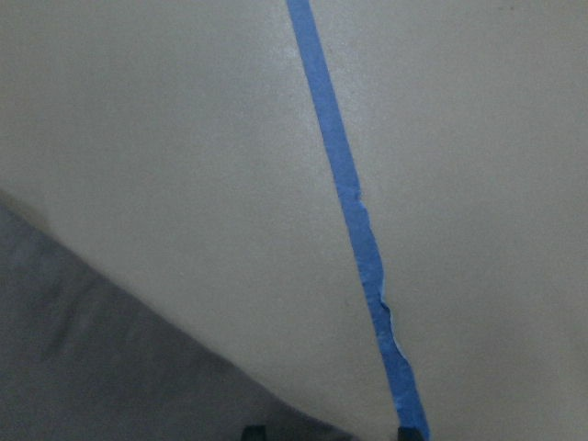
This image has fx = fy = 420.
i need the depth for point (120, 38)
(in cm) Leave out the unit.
20.1

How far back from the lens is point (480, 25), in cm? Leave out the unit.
19.4

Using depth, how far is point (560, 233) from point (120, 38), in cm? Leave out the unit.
21.4

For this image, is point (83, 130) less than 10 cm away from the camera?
no

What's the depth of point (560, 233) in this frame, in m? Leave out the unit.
0.172

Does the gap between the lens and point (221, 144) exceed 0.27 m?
no

